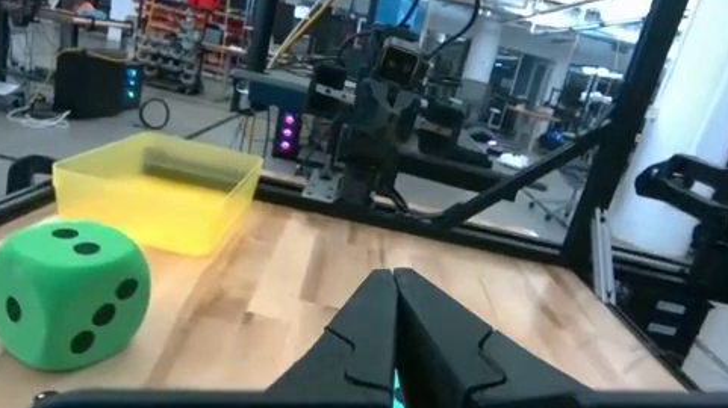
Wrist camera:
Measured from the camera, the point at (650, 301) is 0.8 m away.
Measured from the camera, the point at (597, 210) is 0.8 m away.
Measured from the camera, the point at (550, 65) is 4.5 m away.
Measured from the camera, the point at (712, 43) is 3.6 m away.
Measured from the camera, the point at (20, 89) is 4.2 m away.
